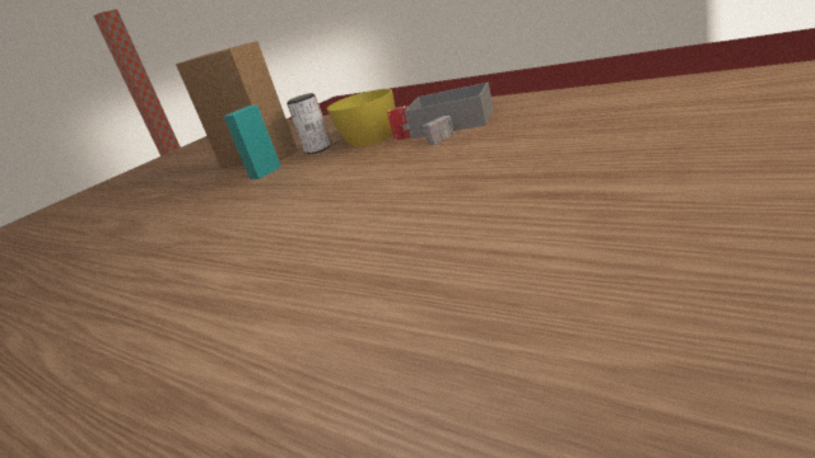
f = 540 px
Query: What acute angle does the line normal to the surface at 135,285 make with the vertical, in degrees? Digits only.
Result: 0
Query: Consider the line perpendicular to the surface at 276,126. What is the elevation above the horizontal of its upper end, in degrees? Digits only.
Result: 0
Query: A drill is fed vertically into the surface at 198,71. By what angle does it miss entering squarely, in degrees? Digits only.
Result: 90
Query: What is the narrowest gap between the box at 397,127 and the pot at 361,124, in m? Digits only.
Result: 0.010
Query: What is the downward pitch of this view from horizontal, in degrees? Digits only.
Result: 24
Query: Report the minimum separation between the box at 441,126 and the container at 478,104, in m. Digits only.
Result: 0.017
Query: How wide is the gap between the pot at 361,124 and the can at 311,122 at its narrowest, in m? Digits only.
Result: 0.029
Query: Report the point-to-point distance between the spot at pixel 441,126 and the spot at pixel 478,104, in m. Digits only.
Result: 0.084
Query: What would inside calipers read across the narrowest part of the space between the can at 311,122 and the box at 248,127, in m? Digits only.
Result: 0.070
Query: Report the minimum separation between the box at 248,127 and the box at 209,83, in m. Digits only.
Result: 0.024
